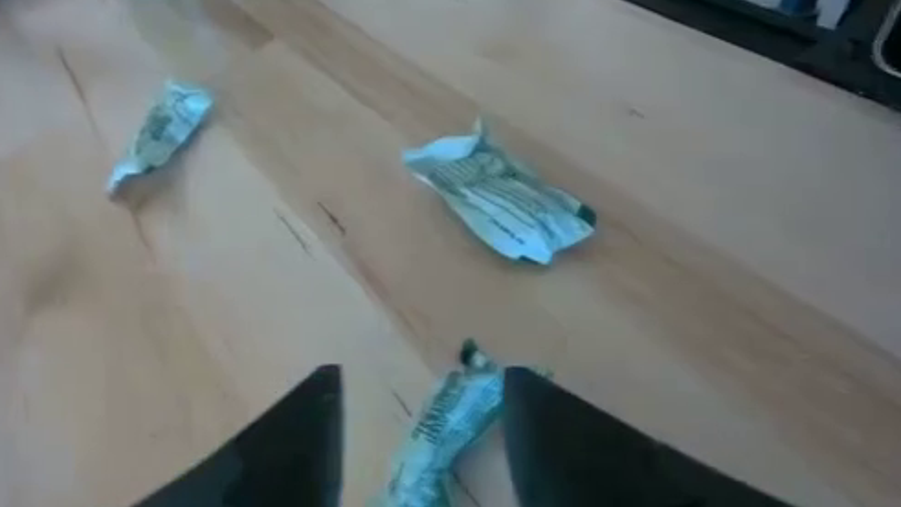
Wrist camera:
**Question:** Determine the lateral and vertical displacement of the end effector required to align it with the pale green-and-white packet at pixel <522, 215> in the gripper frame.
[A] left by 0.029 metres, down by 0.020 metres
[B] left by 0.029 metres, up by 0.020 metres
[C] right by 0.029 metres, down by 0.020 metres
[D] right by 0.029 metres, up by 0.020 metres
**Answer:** D

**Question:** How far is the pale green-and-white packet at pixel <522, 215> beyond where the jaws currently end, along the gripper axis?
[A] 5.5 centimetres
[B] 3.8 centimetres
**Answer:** A

